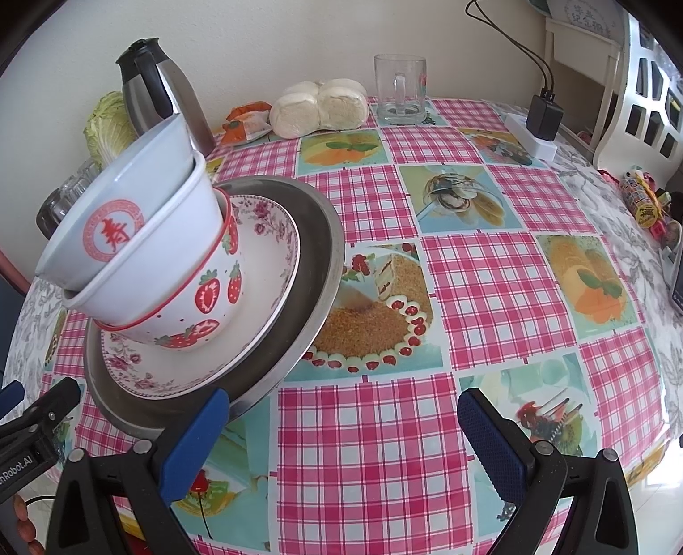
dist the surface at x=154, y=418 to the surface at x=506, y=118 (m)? Roughly 0.610 m.
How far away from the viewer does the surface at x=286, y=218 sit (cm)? Roughly 19.2 cm.
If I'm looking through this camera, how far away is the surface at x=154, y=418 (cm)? Roughly 11.3 cm.
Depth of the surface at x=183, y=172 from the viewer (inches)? Roughly 4.1 in.
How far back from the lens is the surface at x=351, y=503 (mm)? Roughly 125 mm.
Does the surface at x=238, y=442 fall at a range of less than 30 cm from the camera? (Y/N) Y.
